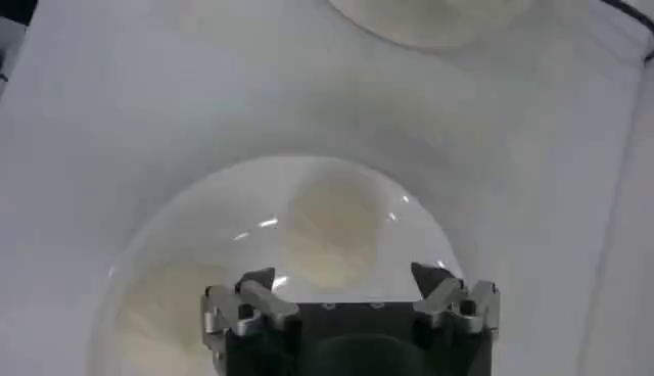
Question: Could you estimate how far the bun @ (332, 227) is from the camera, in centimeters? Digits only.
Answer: 29.3

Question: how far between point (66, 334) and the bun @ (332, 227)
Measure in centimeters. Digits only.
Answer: 21.9

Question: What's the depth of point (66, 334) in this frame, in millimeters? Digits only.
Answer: 248

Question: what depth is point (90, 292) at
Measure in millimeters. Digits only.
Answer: 252

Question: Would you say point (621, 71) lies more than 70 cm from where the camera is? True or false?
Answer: false

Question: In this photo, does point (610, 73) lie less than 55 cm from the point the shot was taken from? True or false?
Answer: true

